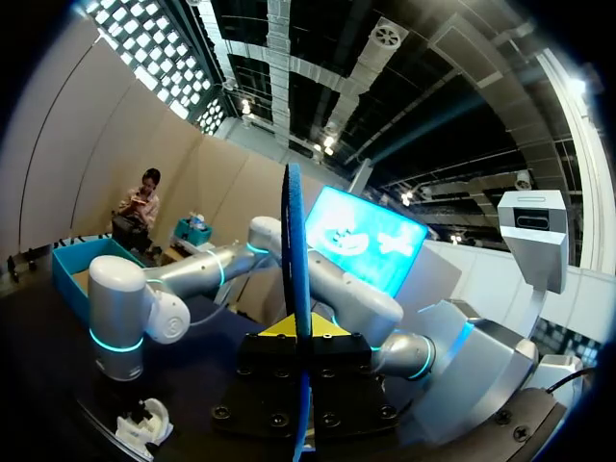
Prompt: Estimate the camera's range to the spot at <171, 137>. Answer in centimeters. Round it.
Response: 197

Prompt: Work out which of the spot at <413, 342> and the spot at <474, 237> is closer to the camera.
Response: spot at <413, 342>

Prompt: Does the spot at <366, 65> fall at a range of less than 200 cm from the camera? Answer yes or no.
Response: no

